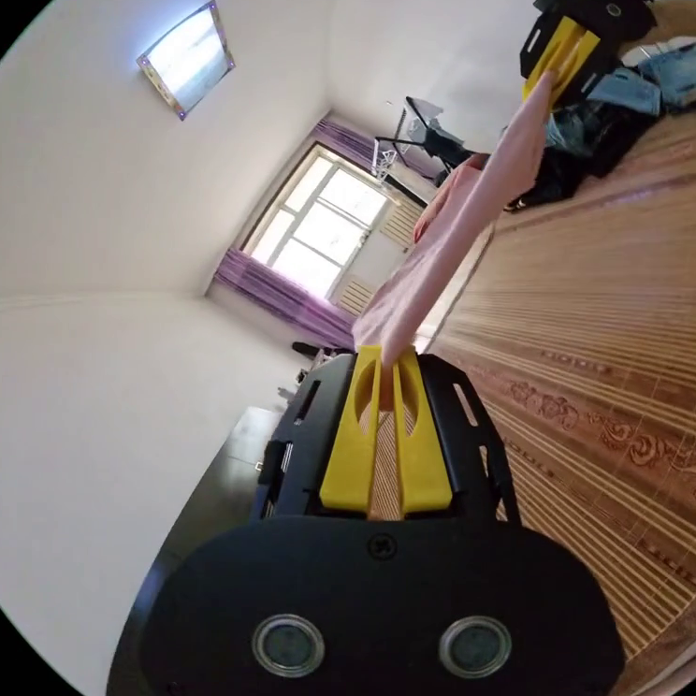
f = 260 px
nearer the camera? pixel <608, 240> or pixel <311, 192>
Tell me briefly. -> Pixel <608, 240>.
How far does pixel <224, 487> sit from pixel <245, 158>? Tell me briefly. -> Estimated: 14.4 ft.
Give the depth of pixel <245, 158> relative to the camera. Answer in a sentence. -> Pixel <245, 158> sits about 11.2 ft away.
